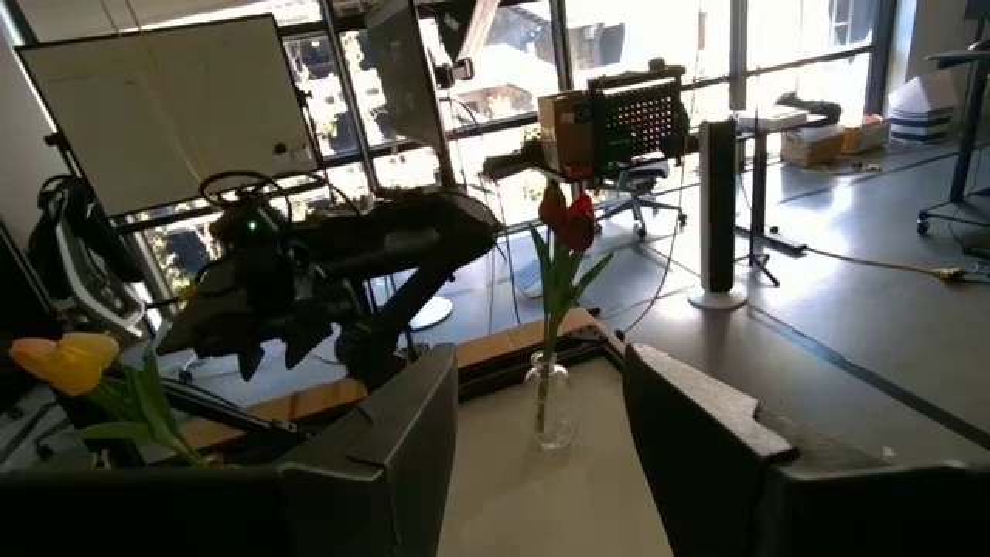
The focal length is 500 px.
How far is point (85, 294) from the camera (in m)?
2.161
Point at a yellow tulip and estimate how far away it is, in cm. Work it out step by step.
Position in the image: (67, 362)
Endpoints: (64, 336), (64, 392)
Apparent span = 392 - 336 = 56 px
True span ~ 4.9 cm
Distance = focal length * true span / apparent span = 500 * 4.9 / 56 = 43.8 cm
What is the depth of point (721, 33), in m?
3.970
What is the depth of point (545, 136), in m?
2.596
